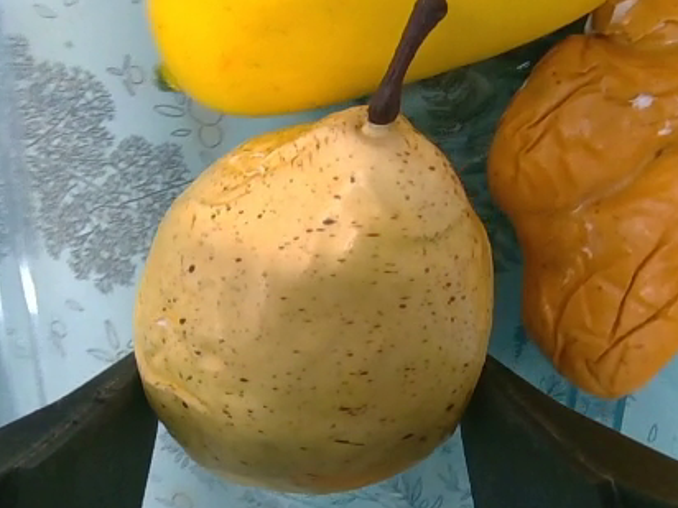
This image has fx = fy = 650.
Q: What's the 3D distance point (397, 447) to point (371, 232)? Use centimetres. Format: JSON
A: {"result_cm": 4.0}
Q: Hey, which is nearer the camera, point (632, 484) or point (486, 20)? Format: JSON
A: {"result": "point (632, 484)"}
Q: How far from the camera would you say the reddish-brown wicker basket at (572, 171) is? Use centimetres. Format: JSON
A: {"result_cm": null}
